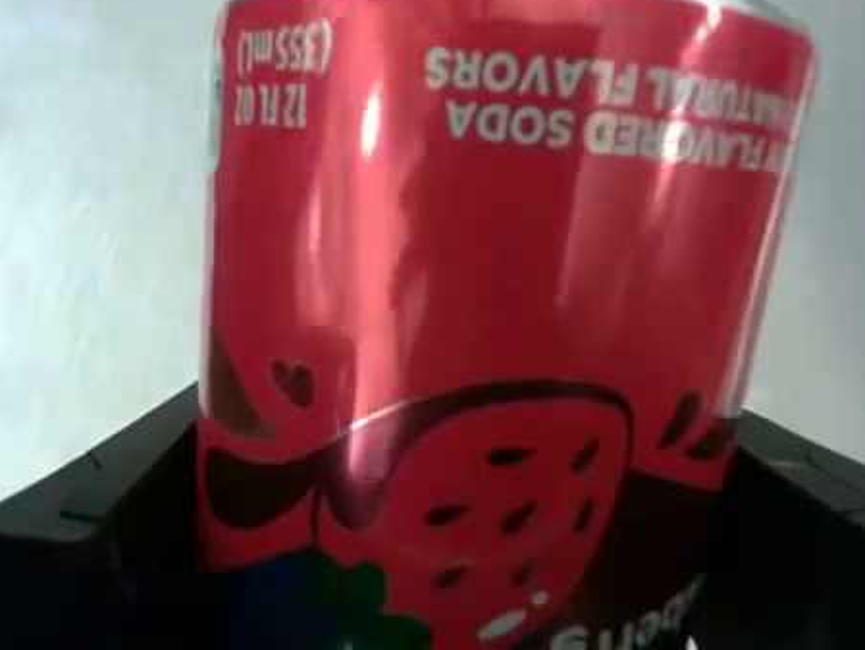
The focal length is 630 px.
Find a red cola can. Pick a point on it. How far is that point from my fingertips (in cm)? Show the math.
Where the fingertips would meet: at (426, 409), depth ≈ 10.9 cm
Red cola can: at (507, 135), depth ≈ 5.7 cm
Forward = object depth - fingertip depth = 5.7 - 10.9 = -5.2 cm
Right of the fingertips ≈ 0.2 cm
Down from the fingertips ≈ -3.4 cm
Total distance = √(forward² + right² + down²) = √((-5.2)² + 0.2² + (-3.4)²) = 6.2 cm
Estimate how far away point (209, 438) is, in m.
0.074
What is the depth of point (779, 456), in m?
0.072
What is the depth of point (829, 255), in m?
0.267
